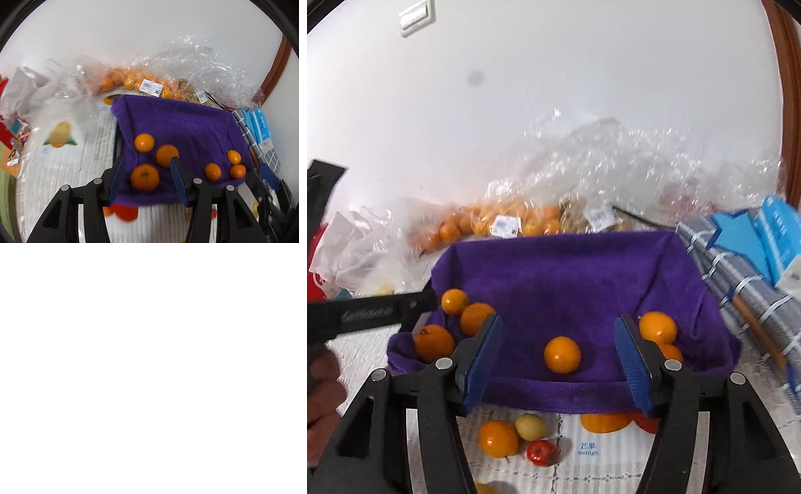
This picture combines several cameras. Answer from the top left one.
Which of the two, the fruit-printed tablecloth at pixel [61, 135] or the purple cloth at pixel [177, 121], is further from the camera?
The purple cloth
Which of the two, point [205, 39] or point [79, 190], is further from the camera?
Point [205, 39]
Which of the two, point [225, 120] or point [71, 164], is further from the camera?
Point [225, 120]
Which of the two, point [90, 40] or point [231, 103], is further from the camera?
Point [231, 103]
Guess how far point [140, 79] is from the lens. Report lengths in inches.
11.8 inches
